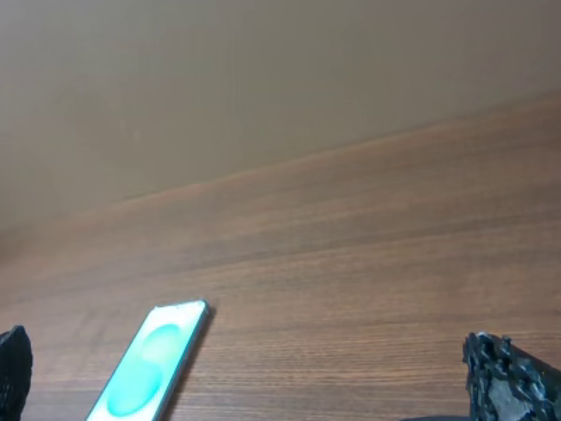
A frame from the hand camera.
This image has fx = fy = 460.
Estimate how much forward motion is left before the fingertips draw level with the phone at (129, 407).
0.173 meters ahead.

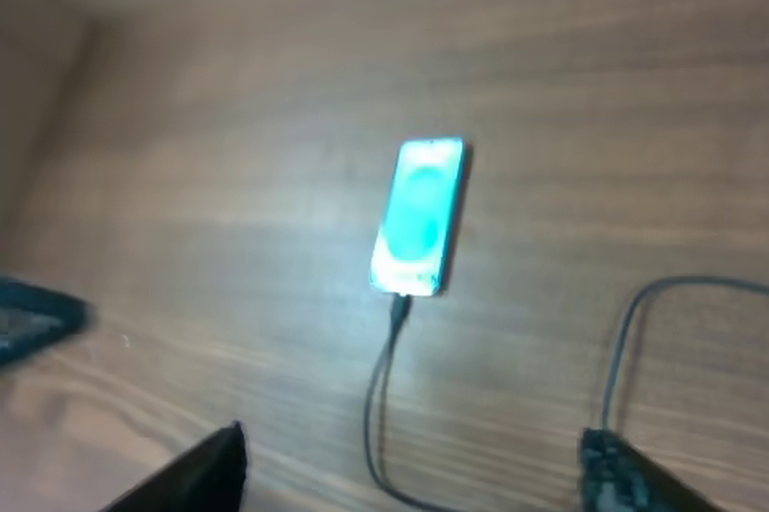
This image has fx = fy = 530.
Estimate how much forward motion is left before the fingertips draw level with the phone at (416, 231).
0.367 meters ahead.

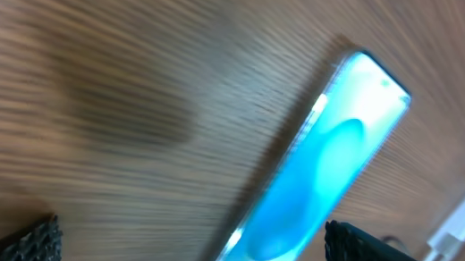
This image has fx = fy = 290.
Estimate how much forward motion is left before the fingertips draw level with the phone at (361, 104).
0.060 meters ahead.

